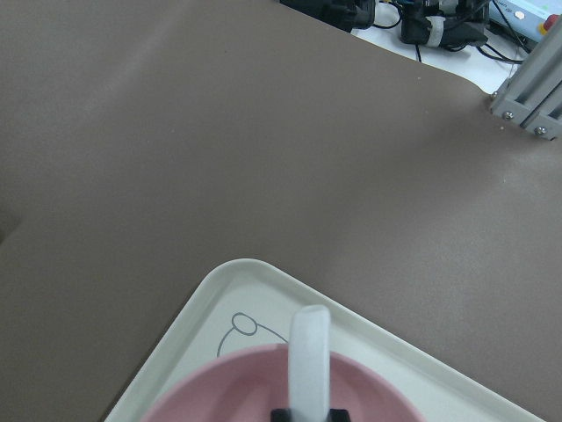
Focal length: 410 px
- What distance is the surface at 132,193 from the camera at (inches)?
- about 12.5 inches
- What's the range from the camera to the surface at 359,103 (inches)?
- about 15.5 inches
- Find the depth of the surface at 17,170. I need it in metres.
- about 0.315 metres
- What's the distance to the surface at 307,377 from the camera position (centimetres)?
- about 15.4 centimetres
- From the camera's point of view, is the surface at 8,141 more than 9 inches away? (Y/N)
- Y
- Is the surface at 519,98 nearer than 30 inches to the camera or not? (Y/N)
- Y
